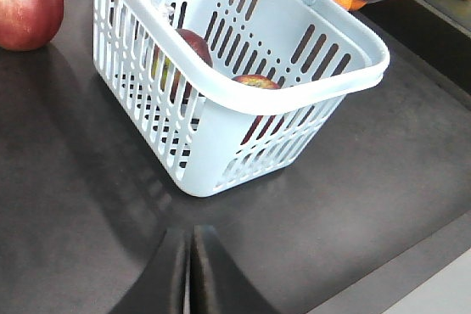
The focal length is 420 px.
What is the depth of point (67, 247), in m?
0.331
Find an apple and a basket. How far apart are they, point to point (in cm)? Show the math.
Apple: pixel (15, 0), depth ≈ 42.4 cm
Basket: pixel (268, 23), depth ≈ 45.3 cm
Difference across the image ≈ 25.9 cm
Depth difference = 45.3 - 42.4 = 2.9 cm
Total distance = sqrt(difference across the image^2 + depth difference^2) = sqrt(25.9^2 + 2.9^2) = 26.1 cm
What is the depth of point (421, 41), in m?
0.721
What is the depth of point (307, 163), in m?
0.470
